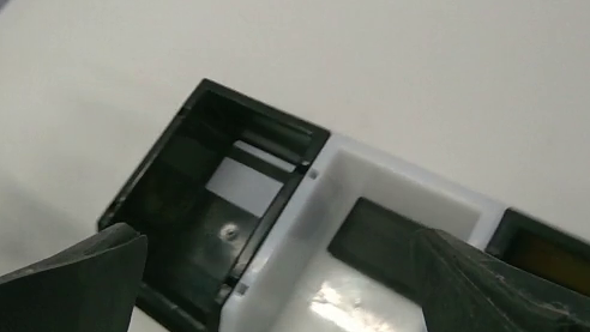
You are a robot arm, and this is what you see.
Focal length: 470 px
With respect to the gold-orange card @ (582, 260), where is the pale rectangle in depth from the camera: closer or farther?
Farther.
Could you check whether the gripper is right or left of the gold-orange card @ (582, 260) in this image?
Left.
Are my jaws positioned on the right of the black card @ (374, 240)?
No.
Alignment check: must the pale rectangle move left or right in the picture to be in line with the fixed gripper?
Right.
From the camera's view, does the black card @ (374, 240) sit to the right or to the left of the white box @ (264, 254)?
Right.
